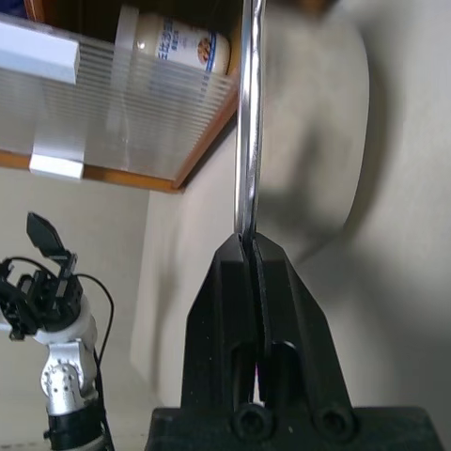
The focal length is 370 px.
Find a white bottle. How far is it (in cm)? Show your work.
Pixel: (163, 38)
Endpoints: (118, 24), (228, 58)
Apparent span = sqrt((228 - 118)**2 + (58 - 24)**2) = 115 px
Actual span ~ 8.7 cm
Distance = focal length * actual span / apparent span = 370 * 8.7 / 115 = 28.0 cm
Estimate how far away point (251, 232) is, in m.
0.10
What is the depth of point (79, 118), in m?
0.34
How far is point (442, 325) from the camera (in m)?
0.13
